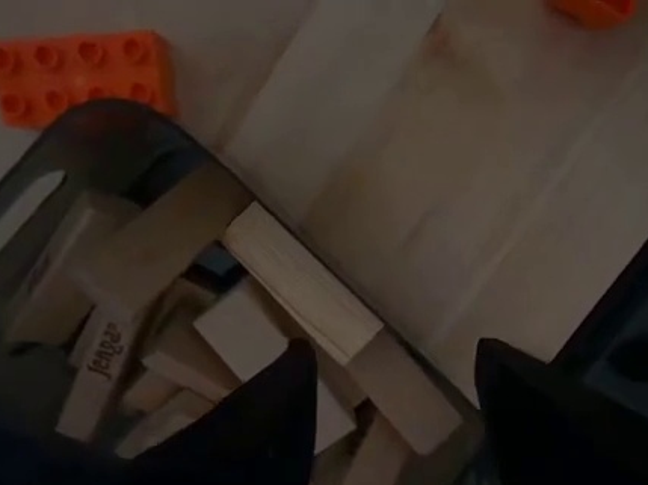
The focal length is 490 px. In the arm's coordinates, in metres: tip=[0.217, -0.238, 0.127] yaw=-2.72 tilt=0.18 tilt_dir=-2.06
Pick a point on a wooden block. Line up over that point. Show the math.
Wooden block: pixel (296, 278)
Where the gripper would land: (339, 249)
Offset right in the image ≈ -0.022 m
Offset up in the image ≈ 0.001 m
Image right, in the arm's axes = (cos(yaw), sin(yaw)) = (cos(-2.72), sin(-2.72)) = (-0.912, -0.409)
Image up, in the arm's axes = (-sin(yaw), cos(yaw)) = (0.409, -0.912)
Move = offset right * image right + offset up * image up = -0.022 * (-0.912, -0.409) + 0.001 * (0.409, -0.912) = (0.020, 0.008) m
Target = tip + move = (0.217, -0.238) + (0.020, 0.008) = (0.237, -0.230) m
Distance to move = sqrt(0.020^2 + 0.008^2) = 0.022 m
Lined up before the move (within 0.02 m)? 0.022 >= 0.02, so no
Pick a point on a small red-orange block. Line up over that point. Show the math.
Small red-orange block: pixel (55, 73)
Where the gripper would land: (339, 249)
Offset right in the image ≈ -0.113 m
Offset up in the image ≈ 0.077 m
Image right, in the arm's axes = (cos(yaw), sin(yaw)) = (cos(-2.72), sin(-2.72)) = (-0.912, -0.409)
Image up, in the arm's axes = (-sin(yaw), cos(yaw)) = (0.409, -0.912)
Move = offset right * image right + offset up * image up = -0.113 * (-0.912, -0.409) + 0.077 * (0.409, -0.912) = (0.135, -0.024) m
Target = tip + move = (0.217, -0.238) + (0.135, -0.024) = (0.352, -0.262) m
Distance to move = sqrt(0.135^2 + (-0.024)^2) = 0.137 m
Lined up before the move (within 0.02 m)? 0.137 >= 0.02, so no
